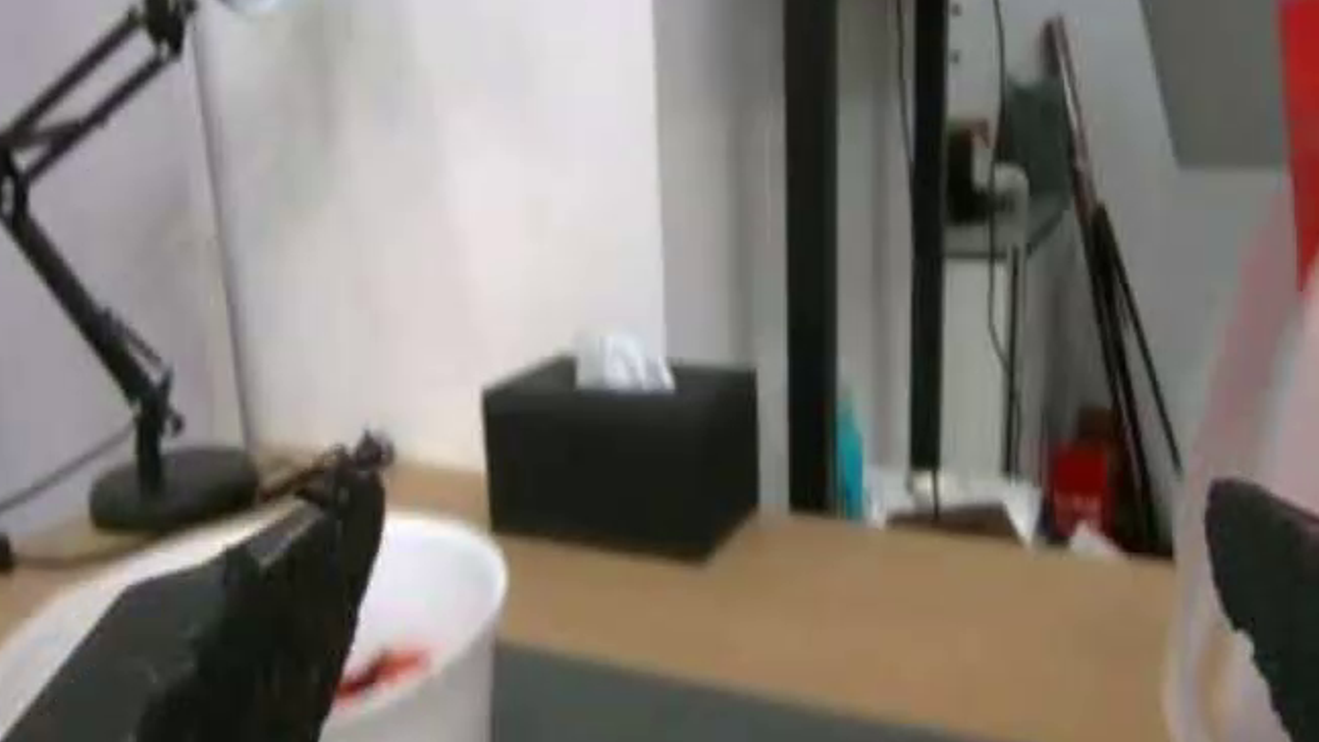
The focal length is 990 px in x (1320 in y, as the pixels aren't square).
how long is the black tissue box actually, not in the image
A) 22.7 cm B) 12.6 cm
A)
